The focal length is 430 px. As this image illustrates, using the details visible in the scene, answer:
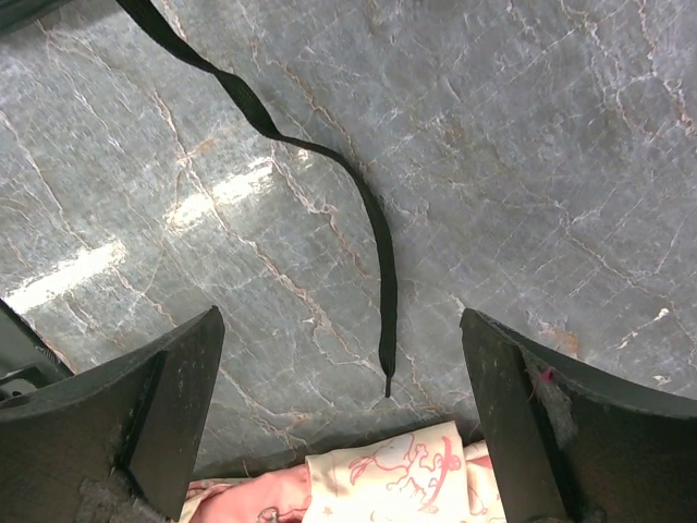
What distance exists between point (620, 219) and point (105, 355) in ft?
0.942

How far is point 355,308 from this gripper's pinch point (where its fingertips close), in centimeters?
8.0

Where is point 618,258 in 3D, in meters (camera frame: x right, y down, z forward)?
(0.136, -0.002, 0.211)

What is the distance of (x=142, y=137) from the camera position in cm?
19.1

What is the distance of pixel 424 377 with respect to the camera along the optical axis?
24.9cm

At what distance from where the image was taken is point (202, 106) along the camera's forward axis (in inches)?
7.24

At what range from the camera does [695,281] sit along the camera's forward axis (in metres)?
0.216

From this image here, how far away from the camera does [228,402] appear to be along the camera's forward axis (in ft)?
0.862

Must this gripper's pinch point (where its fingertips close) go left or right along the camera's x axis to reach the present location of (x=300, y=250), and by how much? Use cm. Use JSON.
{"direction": "left", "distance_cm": 2.1}

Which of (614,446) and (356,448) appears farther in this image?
(356,448)

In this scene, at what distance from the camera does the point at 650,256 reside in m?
0.210

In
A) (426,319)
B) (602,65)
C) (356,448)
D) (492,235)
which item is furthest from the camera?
(356,448)

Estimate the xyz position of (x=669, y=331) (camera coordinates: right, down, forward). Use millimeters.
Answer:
(176, 38, 230)

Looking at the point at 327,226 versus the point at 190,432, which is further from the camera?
the point at 327,226

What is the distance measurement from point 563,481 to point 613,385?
0.021 metres

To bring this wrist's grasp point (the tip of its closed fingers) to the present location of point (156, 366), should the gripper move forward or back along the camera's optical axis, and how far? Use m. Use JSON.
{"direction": "back", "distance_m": 0.050}

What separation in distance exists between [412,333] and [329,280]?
5.6 cm

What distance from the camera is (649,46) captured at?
6.65 inches

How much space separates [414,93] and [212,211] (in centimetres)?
10.8

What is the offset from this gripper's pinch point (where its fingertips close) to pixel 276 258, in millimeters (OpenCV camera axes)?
(-34, -23, 68)

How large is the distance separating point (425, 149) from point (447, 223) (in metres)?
0.038

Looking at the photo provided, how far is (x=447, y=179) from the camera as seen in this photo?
0.642ft

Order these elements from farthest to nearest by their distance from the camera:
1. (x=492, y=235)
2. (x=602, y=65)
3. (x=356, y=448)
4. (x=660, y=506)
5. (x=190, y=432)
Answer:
(x=356, y=448) → (x=492, y=235) → (x=602, y=65) → (x=190, y=432) → (x=660, y=506)

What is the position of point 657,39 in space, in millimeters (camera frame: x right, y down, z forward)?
(123, -88, 168)

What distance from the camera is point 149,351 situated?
4.15 inches

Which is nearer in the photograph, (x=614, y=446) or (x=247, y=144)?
(x=614, y=446)

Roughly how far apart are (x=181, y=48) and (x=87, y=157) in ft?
0.226
